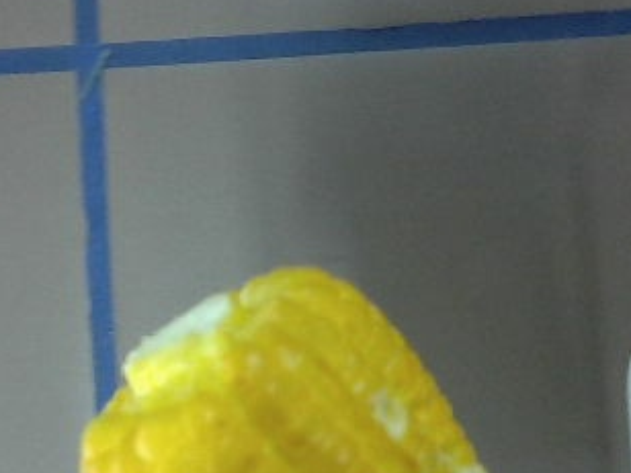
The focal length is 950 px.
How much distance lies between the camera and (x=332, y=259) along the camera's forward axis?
387 mm

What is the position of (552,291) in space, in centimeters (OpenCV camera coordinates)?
(9.6, 2.3, 38.5)

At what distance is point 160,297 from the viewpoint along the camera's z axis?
389 millimetres

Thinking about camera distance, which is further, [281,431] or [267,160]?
[267,160]

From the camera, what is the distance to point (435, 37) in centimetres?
38.6

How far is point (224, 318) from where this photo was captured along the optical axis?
0.443 feet

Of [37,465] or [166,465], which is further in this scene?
[37,465]

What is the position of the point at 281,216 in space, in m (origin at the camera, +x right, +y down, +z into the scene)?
(-0.014, -0.008, 0.388)

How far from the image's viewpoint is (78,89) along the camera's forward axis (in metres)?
0.39

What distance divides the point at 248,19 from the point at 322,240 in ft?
0.30

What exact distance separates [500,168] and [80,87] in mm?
171

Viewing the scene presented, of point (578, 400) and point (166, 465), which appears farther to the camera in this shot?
point (578, 400)

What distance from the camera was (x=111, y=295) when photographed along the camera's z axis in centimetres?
38.9

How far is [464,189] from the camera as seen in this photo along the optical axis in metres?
0.39

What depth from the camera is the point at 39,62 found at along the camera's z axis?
15.31 inches

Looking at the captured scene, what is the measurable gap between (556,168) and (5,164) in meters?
0.22

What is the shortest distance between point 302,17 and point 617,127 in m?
0.13

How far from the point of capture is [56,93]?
0.39 meters

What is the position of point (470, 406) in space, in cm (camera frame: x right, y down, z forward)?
(6.4, 7.0, 38.5)

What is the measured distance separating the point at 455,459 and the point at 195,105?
27.5 cm

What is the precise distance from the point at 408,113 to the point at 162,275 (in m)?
0.12
